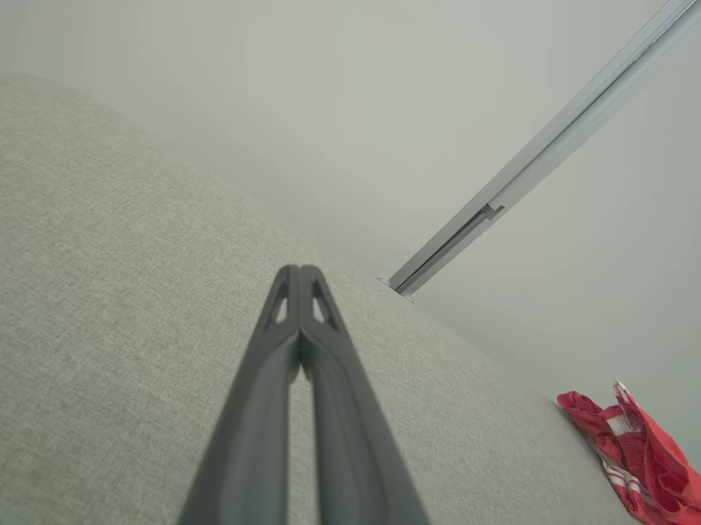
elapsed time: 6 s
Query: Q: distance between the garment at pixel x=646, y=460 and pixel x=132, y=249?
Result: 609 millimetres
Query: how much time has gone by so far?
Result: 6 seconds
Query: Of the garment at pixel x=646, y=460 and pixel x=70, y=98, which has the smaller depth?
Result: pixel x=70, y=98
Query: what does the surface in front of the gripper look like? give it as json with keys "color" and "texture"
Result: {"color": "grayish beige", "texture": "finely speckled"}
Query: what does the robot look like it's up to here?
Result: probably handling a piece of fabric
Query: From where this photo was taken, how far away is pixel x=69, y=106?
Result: 331 millimetres
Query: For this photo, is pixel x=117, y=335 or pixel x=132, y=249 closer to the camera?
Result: pixel x=117, y=335
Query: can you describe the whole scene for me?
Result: a dark gray two-fingered gripper points out over a wide, plain grayish surface with a fine texture. a crumpled red cloth with some white parts sits at the lower right, and a pale wall with a metallic strip running diagonally is in the background.
